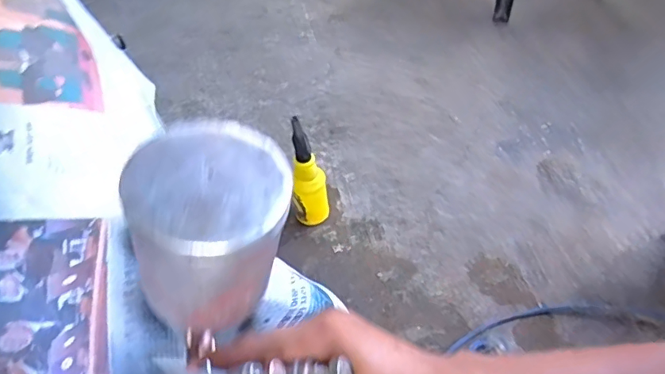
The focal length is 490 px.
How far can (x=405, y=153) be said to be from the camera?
1212mm

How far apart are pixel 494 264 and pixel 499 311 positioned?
0.373ft

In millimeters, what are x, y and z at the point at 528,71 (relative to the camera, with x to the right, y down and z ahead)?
(585, -345, 1461)

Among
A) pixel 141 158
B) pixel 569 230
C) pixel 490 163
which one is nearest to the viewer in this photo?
pixel 141 158

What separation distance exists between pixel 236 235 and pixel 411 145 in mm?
1058

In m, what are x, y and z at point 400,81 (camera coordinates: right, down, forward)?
(0.196, -0.306, 1.410)

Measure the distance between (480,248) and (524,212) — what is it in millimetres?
150

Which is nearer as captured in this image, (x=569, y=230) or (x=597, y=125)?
(x=569, y=230)

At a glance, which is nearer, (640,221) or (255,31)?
(640,221)

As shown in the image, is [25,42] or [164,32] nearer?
[25,42]

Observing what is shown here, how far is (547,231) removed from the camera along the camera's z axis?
103.2 cm

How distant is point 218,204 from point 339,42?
148.9 centimetres

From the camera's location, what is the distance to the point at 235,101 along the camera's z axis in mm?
1434

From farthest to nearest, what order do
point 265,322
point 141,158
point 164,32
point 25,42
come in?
point 164,32 > point 265,322 > point 25,42 > point 141,158

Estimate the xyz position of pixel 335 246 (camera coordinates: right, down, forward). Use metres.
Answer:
(0.006, 0.126, 1.040)

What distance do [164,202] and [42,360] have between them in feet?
1.051

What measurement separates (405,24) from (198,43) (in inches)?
28.97

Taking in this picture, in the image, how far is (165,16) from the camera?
6.026 ft

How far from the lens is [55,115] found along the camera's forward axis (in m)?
0.442

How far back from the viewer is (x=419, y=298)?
94.4 centimetres

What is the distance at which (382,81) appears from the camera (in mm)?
1408

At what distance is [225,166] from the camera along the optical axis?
23.1 centimetres

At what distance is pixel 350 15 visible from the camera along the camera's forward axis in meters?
1.754
